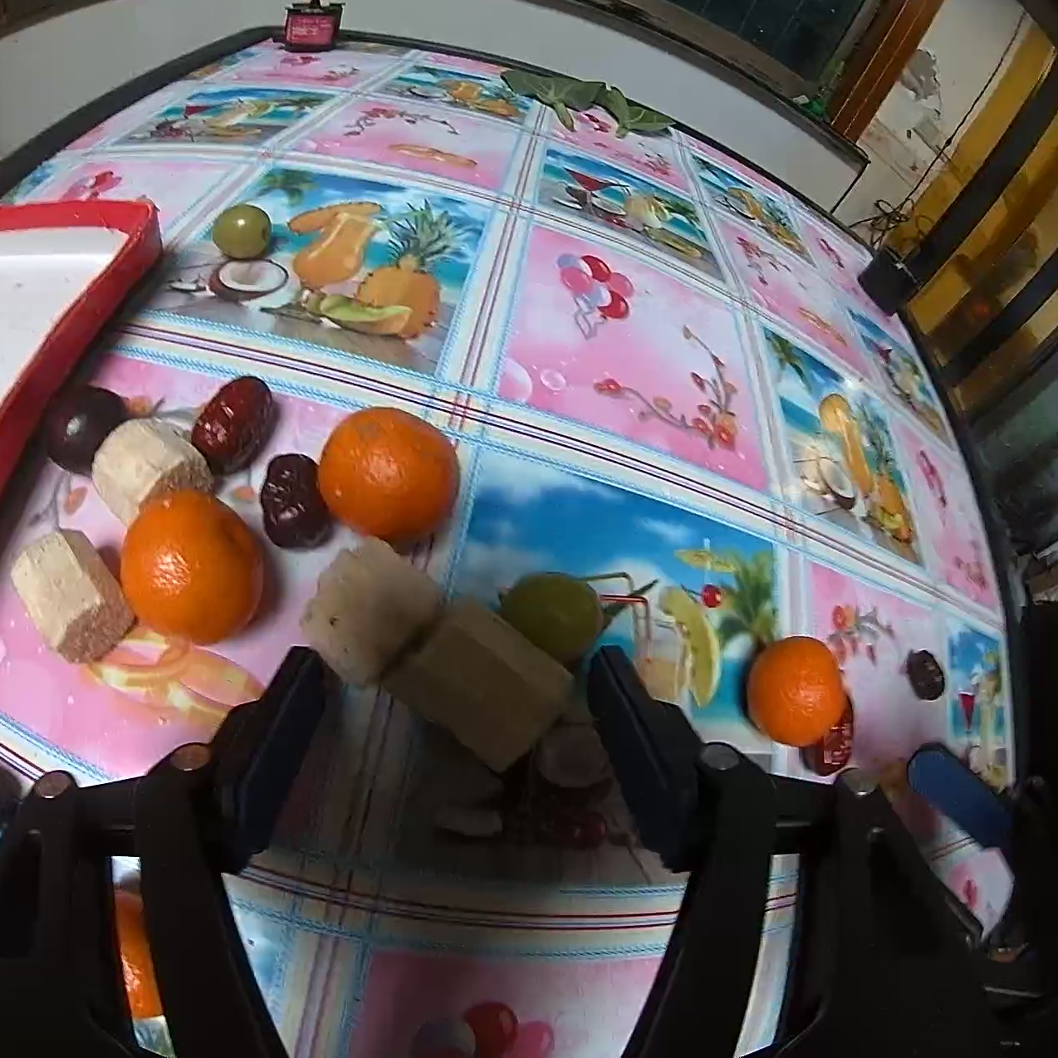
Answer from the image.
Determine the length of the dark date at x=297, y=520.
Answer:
2.6 cm
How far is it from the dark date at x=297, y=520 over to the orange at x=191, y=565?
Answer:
3.3 cm
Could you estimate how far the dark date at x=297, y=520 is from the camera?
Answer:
12.7 cm
